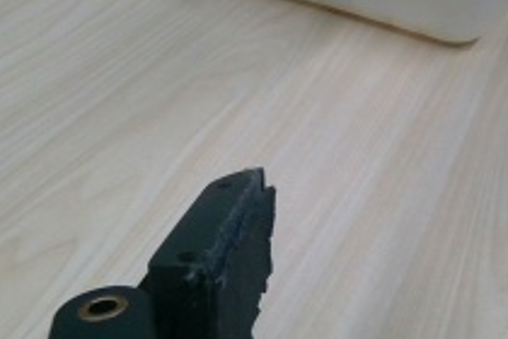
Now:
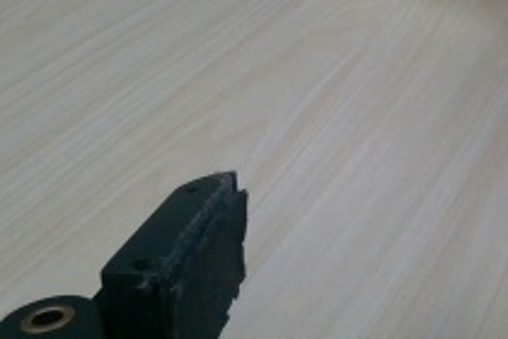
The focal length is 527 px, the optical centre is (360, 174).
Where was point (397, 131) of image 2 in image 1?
[281, 181]
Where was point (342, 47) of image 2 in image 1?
[227, 92]
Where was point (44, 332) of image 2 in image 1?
on the gripper
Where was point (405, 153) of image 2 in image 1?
[288, 204]
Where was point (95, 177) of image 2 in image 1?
out of view
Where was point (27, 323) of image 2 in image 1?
on the gripper
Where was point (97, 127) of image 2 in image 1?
out of view
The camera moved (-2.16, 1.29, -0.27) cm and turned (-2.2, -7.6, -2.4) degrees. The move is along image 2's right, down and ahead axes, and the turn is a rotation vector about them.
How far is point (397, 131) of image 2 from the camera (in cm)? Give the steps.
Match in image 1: (281, 181)
Lens distortion: small
Corrected for the turn = (281, 181) rotated by (2.2, 7.6, 2.4) degrees = (352, 159)
Shift in x = 352 − 397 = -45 px
Pixels from centre = 352 − 360 = -8 px
Depth = (focal length × move right − pixels from centre × move ahead) / shift = (527 × (-2.16) − (-8) × (-0.27)) / (-45) = (-1138.32 − 2.16) / (-45) = -1140.48 / (-45) = 25.3 cm
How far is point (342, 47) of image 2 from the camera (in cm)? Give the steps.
Match in image 1: (227, 92)
Lens distortion: small
Corrected for the turn = (227, 92) rotated by (2.2, 7.6, 2.4) degrees = (303, 69)
Shift in x = 303 − 342 = -39 px
Pixels from centre = 303 − 360 = -57 px
Depth = (focal length × move right − pixels from centre × move ahead) / shift = (527 × (-2.16) − (-57) × (-0.27)) / (-39) = (-1138.32 − 15.39) / (-39) = -1153.71 / (-39) = 29.6 cm
